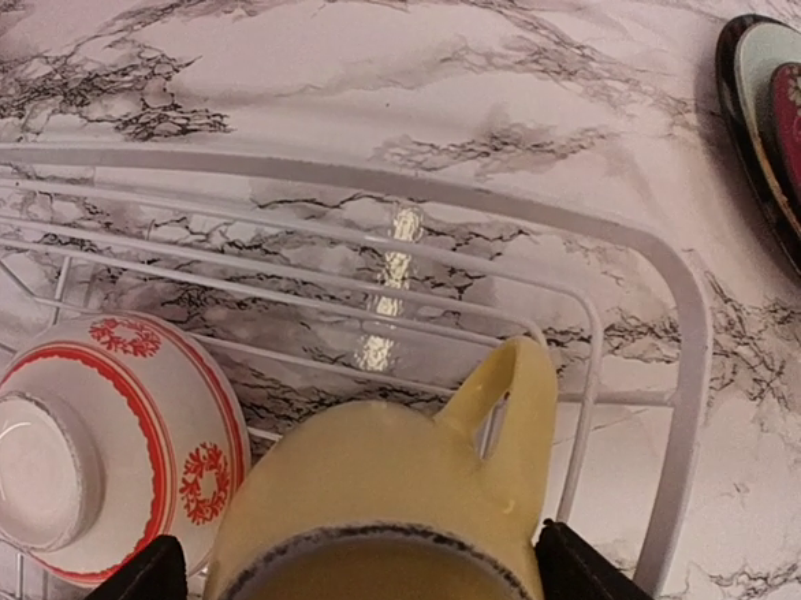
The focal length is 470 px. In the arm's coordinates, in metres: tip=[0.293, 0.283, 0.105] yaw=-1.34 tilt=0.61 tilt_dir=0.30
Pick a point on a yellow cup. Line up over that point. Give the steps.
Yellow cup: pixel (377, 520)
Going straight down, the gripper lands at: (358, 563)
Gap right in the picture ≈ 0.003 m
Gap up in the picture ≈ 0.019 m
Picture right, in the arm's axes = (cos(yaw), sin(yaw)) = (cos(-1.34), sin(-1.34)) = (0.229, -0.973)
Picture up, in the arm's axes = (-sin(yaw), cos(yaw)) = (0.973, 0.229)
Move = gap right · picture right + gap up · picture up = 0.003 · (0.229, -0.973) + 0.019 · (0.973, 0.229) = (0.019, 0.001) m
Goal = tip + move = (0.293, 0.283) + (0.019, 0.001) = (0.312, 0.284) m
Length of the move = √(0.019² + 0.001²) = 0.019 m
Lined up to begin with (within 0.02 m)? 0.019 < 0.02, so yes
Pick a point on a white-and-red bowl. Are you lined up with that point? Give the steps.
White-and-red bowl: pixel (104, 465)
Going straight down, the gripper lands at: (358, 563)
Gap right in the picture ≈ -0.073 m
Gap up in the picture ≈ 0.015 m
Picture right, in the arm's axes = (cos(yaw), sin(yaw)) = (cos(-1.34), sin(-1.34)) = (0.229, -0.973)
Picture up, in the arm's axes = (-sin(yaw), cos(yaw)) = (0.973, 0.229)
Move = gap right · picture right + gap up · picture up = -0.073 · (0.229, -0.973) + 0.015 · (0.973, 0.229) = (-0.002, 0.074) m
Goal = tip + move = (0.293, 0.283) + (-0.002, 0.074) = (0.291, 0.357) m
Length of the move = √((-0.002)² + 0.074²) = 0.074 m
Lined up (within 0.02 m)? 0.074 ≥ 0.02, so no
